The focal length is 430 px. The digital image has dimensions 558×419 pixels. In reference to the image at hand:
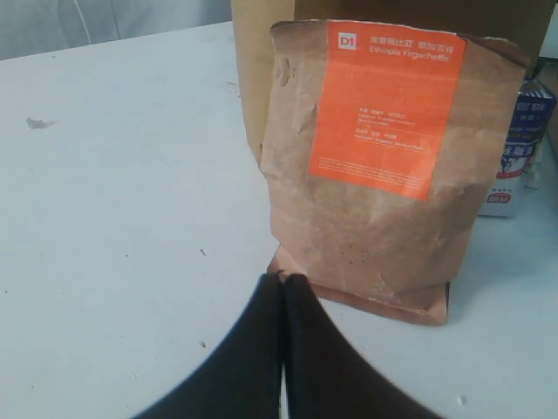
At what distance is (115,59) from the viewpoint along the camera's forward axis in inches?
24.43

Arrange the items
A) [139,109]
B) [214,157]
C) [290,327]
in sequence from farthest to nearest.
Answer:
[139,109], [214,157], [290,327]

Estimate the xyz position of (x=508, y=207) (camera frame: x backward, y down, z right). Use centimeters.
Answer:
(-33.1, 1.3, 17.6)

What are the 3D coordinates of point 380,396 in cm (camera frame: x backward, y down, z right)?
(-6.4, 3.1, 1.5)

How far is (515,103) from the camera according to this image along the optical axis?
0.195m

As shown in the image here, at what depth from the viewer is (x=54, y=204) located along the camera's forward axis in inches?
14.46

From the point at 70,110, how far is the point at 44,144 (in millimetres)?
73

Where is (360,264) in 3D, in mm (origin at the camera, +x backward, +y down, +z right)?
(-252, 44, 49)

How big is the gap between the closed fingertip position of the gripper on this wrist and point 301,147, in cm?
12.9

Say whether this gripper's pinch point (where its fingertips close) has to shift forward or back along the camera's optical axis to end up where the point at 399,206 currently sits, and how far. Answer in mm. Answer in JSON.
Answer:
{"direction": "forward", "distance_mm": 104}

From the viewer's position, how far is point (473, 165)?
20.5cm

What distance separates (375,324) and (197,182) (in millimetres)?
200

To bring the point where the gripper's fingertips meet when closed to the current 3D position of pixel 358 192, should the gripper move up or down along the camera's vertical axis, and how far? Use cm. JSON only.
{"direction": "up", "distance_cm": 3.1}

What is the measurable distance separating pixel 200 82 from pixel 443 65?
0.404 meters

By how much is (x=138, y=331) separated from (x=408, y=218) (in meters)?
0.176

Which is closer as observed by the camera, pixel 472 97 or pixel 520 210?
pixel 472 97

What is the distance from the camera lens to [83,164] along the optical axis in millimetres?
413

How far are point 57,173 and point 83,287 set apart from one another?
0.502 feet

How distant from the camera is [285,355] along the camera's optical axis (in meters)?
0.092

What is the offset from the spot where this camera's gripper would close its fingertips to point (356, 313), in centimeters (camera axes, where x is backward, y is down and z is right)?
(-15.3, 4.6, 4.8)

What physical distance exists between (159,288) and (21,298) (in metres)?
0.091

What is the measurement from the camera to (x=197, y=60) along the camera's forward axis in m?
0.611

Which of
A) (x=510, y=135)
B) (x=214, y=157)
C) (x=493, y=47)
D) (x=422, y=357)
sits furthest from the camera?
(x=214, y=157)

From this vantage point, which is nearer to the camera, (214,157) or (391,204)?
(391,204)

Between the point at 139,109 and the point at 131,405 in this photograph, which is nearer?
the point at 131,405

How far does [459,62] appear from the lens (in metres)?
0.194

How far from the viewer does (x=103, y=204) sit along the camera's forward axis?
36.5cm
